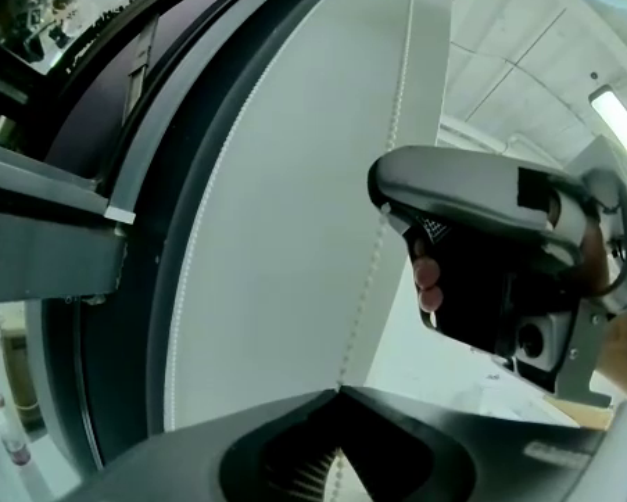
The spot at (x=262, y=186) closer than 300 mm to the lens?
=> Yes.
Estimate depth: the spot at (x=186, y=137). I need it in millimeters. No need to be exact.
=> Approx. 197 mm.
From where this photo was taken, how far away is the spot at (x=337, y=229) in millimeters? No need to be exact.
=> Approx. 207 mm.
